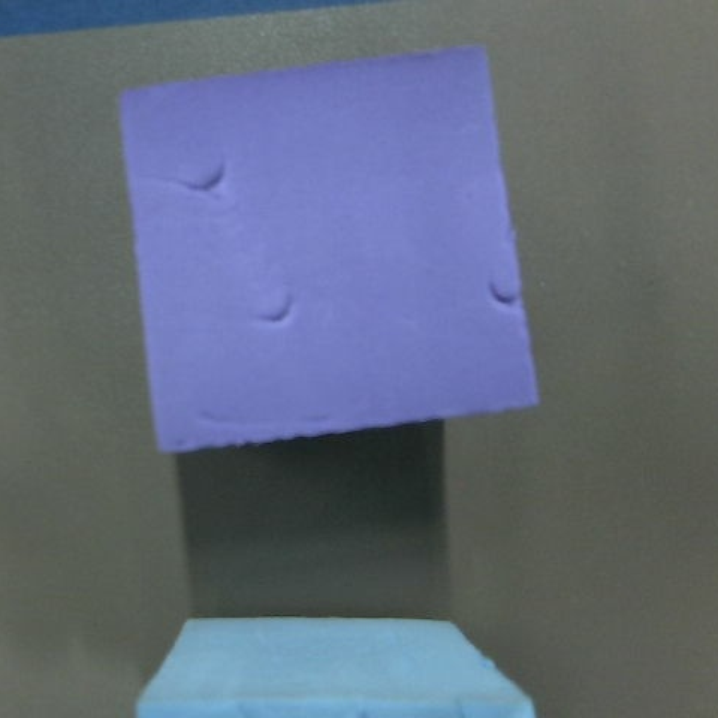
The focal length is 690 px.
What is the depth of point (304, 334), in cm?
11.1
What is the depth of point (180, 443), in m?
0.110
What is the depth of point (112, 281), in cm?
17.3
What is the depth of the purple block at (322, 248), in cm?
11.1
